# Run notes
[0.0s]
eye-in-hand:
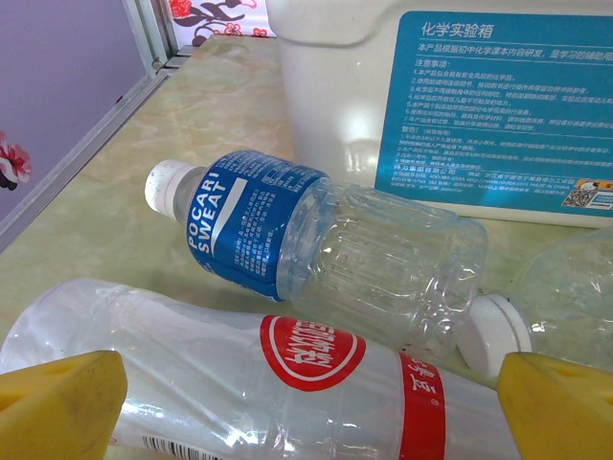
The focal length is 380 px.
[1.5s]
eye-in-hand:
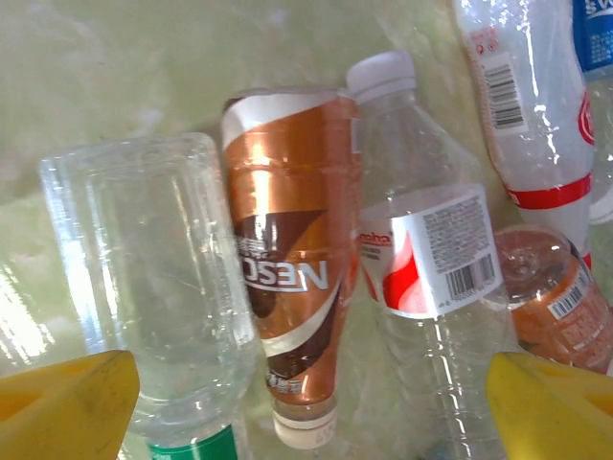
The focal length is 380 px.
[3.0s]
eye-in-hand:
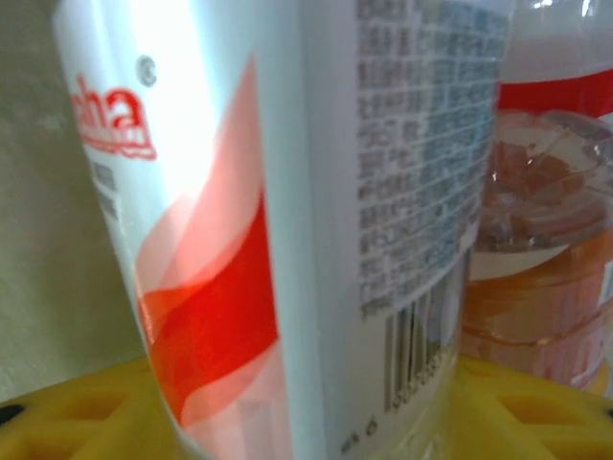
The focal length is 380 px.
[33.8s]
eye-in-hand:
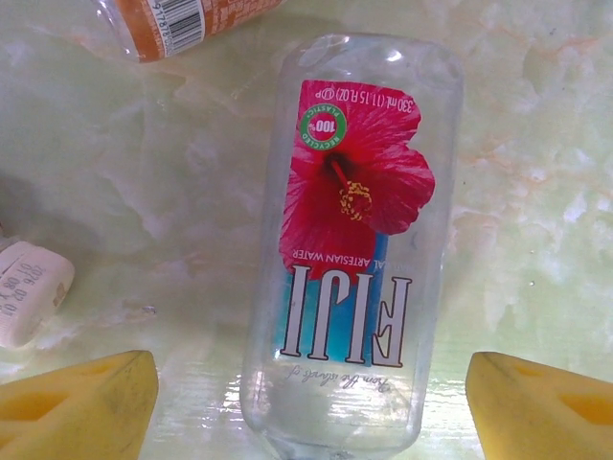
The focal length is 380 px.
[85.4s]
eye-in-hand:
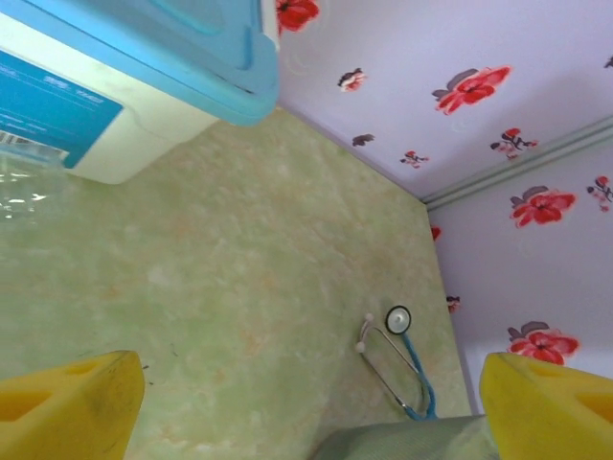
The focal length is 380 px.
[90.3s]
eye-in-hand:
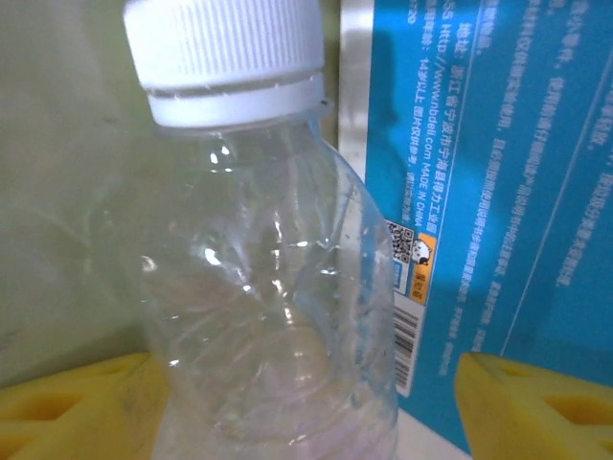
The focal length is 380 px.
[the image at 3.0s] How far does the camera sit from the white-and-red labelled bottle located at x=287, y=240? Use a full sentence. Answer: The camera sees the white-and-red labelled bottle located at x=287, y=240 at a depth of 4.5 centimeters.
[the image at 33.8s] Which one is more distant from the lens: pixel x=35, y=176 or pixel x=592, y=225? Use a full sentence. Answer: Ranking pixel x=35, y=176 and pixel x=592, y=225 by depth, the farther comes out as pixel x=592, y=225.
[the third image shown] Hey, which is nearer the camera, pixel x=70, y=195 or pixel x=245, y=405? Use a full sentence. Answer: Pixel x=70, y=195 and pixel x=245, y=405 differ in depth, and the closer of them is pixel x=245, y=405.
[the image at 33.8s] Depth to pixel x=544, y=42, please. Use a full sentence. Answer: The estimated depth of pixel x=544, y=42 from the camera is 16.6 centimeters.
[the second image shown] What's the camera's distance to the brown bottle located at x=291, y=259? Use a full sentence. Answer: The brown bottle located at x=291, y=259 lies at roughly 14.4 centimeters from the camera.
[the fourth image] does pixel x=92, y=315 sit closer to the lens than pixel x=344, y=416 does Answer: No
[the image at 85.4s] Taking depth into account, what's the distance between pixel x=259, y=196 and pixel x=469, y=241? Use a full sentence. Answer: The real-world distance between pixel x=259, y=196 and pixel x=469, y=241 is approximately 57.4 centimeters.
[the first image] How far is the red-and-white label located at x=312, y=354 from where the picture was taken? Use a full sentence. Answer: The red-and-white label located at x=312, y=354 is at a depth of 12.0 centimeters.
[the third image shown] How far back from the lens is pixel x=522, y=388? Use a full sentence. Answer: Relative to the camera, pixel x=522, y=388 sits at a depth of 7.0 centimeters.
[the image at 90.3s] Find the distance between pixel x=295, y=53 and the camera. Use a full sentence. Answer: The range from the camera to pixel x=295, y=53 is 6.1 centimeters.
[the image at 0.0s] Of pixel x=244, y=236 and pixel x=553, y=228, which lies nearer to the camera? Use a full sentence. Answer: In the depth comparison of pixel x=244, y=236 and pixel x=553, y=228, the closer one is pixel x=244, y=236.
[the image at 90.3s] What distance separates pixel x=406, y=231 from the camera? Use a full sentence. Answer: Pixel x=406, y=231 is at a depth of 11.1 centimeters.
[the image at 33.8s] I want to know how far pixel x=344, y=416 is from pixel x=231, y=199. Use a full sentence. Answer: The straight-line distance between pixel x=344, y=416 and pixel x=231, y=199 is 8.8 centimeters.
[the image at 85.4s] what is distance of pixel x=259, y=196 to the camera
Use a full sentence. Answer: The estimated depth of pixel x=259, y=196 from the camera is 47.0 centimeters.
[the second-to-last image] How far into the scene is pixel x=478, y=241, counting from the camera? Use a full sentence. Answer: The camera sees pixel x=478, y=241 at a depth of 83.4 centimeters.
